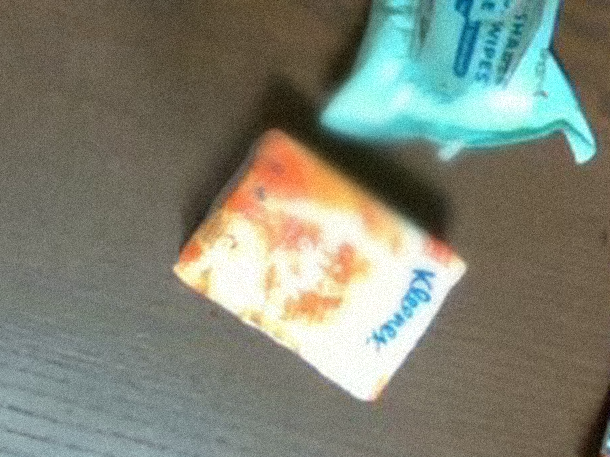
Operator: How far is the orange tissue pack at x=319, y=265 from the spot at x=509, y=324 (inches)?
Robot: 3.2
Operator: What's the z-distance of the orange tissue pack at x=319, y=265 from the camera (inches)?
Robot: 10.1
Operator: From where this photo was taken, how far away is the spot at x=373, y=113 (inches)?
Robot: 10.4
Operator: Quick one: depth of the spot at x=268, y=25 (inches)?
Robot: 11.0
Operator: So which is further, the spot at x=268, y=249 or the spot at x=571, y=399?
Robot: spot at x=571, y=399
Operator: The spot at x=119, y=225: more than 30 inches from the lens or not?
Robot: No
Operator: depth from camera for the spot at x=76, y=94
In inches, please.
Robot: 10.7
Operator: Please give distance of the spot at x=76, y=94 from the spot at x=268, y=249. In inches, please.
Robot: 3.2
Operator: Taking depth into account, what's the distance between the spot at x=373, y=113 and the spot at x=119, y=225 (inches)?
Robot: 3.5
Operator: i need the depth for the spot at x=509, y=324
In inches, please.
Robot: 11.9
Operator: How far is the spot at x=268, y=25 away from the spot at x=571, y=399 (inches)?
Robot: 6.5
